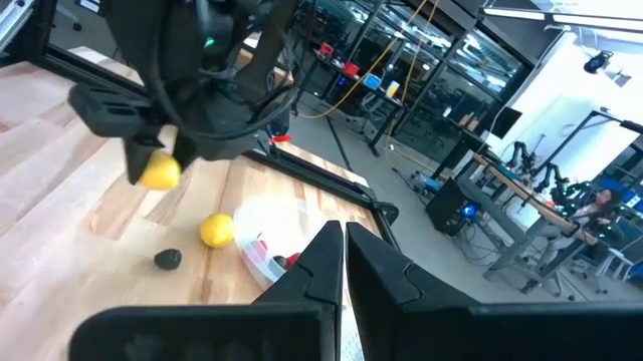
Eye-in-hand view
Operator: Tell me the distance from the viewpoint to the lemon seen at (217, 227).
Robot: The lemon seen at (217, 227) lies at roughly 0.405 meters from the camera.
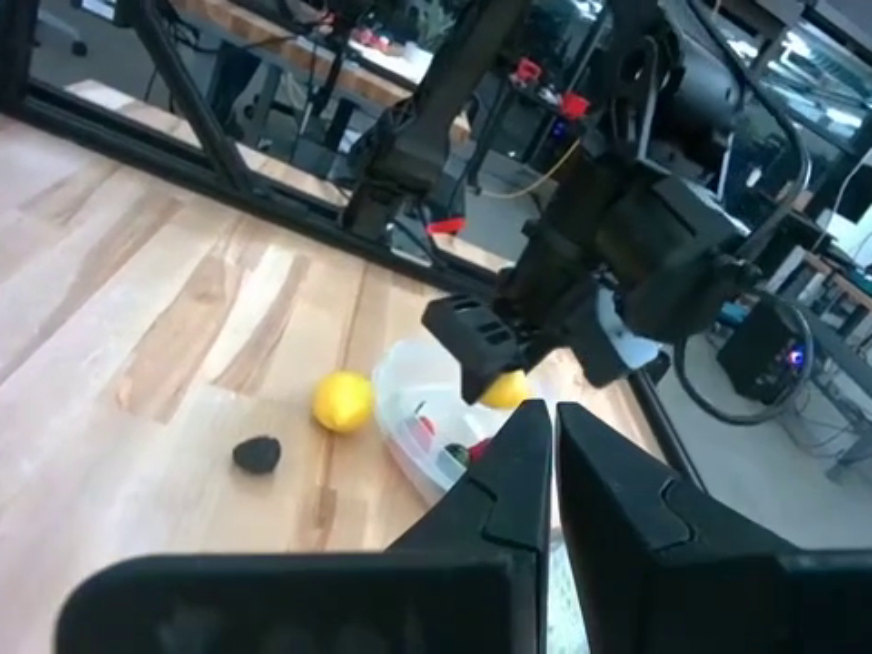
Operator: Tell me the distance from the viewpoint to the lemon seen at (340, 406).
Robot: The lemon seen at (340, 406) lies at roughly 0.403 meters from the camera.
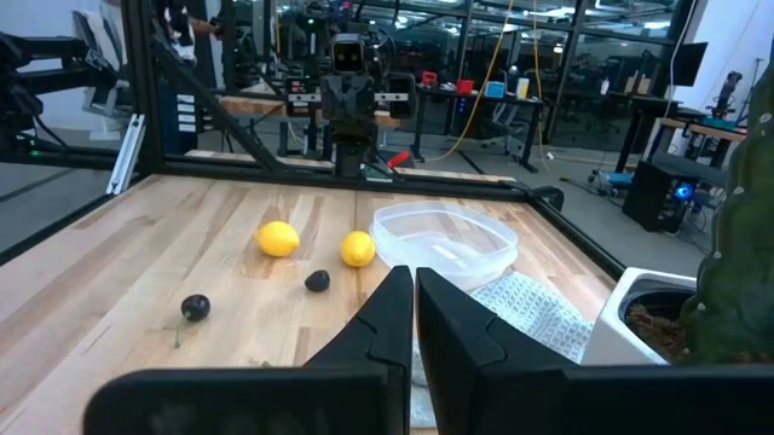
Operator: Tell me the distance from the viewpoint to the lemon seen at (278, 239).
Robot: The lemon seen at (278, 239) lies at roughly 0.472 meters from the camera.
